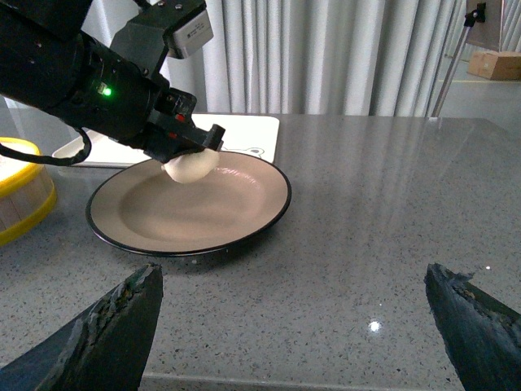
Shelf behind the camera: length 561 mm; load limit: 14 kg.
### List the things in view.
There is a black robot arm and gripper, a small pale rounded object, a brown plate, a yellow and white round item, a flat white item, a cardboard-coloured box and a grey table.

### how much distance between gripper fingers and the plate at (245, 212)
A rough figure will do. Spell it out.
Twenty-eight centimetres

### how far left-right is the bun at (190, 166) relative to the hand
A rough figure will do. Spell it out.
Left seven centimetres

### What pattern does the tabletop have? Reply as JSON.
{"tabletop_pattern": "speckled"}

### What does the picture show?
A black robot gripper holds a small pale rounded object over a brown plate with a dark rim on a grey speckled table.

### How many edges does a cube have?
Twelve edges

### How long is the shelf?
The shelf is 561 mm long.

